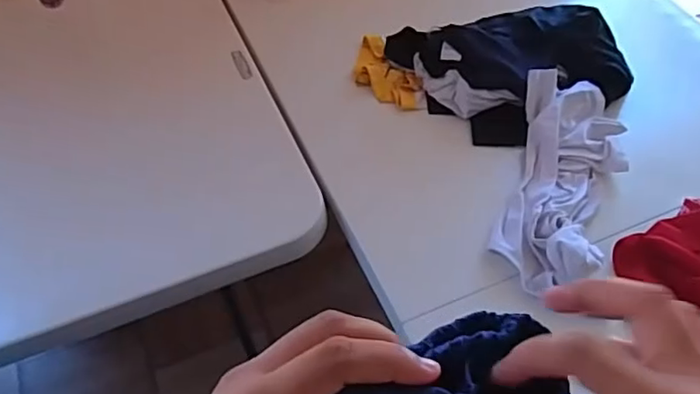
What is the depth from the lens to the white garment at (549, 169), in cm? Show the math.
Edge pixels: (586, 82), (536, 297)
True size across the view ~ 30.0 cm
Apparent size = sqrt((586 - 536)**2 + (297 - 82)**2) = 221 px
Focal length ~ 590 px
Distance from the camera = focal length * true size / apparent size = 590 * 30.0 / 221 = 80.1 cm
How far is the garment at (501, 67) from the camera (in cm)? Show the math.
Edge pixels: (388, 62), (610, 28)
True size across the view ~ 34.6 cm
Apparent size = sqrt((610 - 388)**2 + (62 - 28)**2) = 225 px
Distance from the camera = focal length * true size / apparent size = 590 * 34.6 / 225 = 90.7 cm
